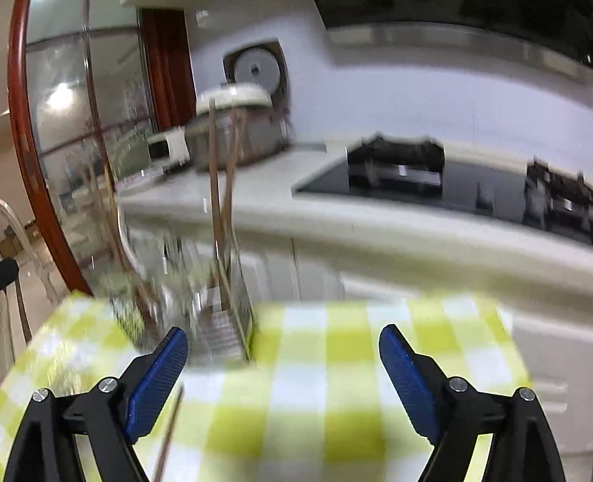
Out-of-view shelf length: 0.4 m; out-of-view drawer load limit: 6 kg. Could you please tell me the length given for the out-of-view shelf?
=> The out-of-view shelf is given as 0.4 m long.
How much distance separates the camera from the holder at (218, 329), in inches? Round it. Use a full sentence.
=> From the lens, the holder at (218, 329) is about 10 inches away.
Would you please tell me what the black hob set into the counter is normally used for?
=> It is normally used for cooking and heating food in pots and pans.
Guess how far point (316, 415) is from the lens. In inches, please. Round it. Tell me briefly.
=> Point (316, 415) is at a depth of 9 inches.
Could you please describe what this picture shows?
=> The picture shows a kitchen with a yellow-and-white checked tablecloth, a wire basket holding thin brown sticks, a white counter with a black hob behind, and two gripper fingers with blue pads in the foreground.
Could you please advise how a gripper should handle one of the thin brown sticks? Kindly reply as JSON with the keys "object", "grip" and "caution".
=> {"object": "thin brown stick", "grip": "close the fingers gently across the stick near its middle", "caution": "avoid squeezing hard or bending it, and keep clear of nearby items"}
Determine whether point (90, 308) is positioned at a distance of less than 30 inches from the camera. Answer yes or no.
=> Yes
How far into the scene is the white kitchen counter at (326, 216), counting from the camera, in inches? Round it. Use a full sentence.
=> From the lens, the white kitchen counter at (326, 216) is about 15 inches away.
